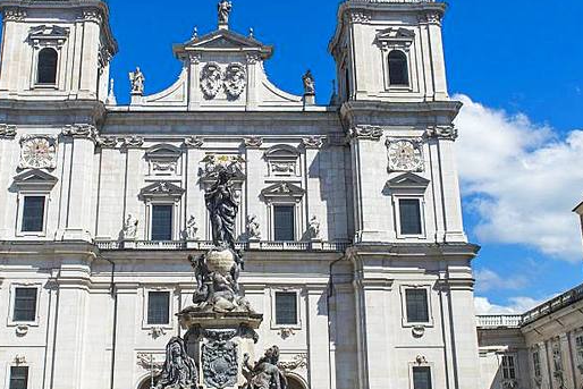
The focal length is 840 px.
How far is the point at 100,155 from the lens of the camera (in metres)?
46.2

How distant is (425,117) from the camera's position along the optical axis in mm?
47199

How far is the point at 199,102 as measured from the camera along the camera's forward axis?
157ft

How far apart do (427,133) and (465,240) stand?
6427 mm

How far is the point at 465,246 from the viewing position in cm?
4419

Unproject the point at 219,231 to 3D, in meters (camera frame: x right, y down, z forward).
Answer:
(-2.10, 1.09, 24.52)

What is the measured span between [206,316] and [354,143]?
25.4 meters

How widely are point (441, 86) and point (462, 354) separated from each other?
591 inches

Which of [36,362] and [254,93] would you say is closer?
[36,362]

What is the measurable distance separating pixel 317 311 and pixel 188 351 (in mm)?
22090

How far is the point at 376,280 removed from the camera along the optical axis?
43.3 m

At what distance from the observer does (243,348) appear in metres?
22.2

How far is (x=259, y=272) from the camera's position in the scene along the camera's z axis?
43892 millimetres

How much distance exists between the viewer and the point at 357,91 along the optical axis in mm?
47340

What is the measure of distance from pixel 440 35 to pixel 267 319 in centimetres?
1936

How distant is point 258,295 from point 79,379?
32.2ft

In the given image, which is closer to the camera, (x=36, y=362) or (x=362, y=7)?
(x=36, y=362)

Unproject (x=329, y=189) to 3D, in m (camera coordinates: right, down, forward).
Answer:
(2.08, -0.25, 46.79)

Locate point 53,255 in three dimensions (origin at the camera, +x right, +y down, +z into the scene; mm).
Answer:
(-12020, 3098, 42207)

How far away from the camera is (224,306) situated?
22.5m
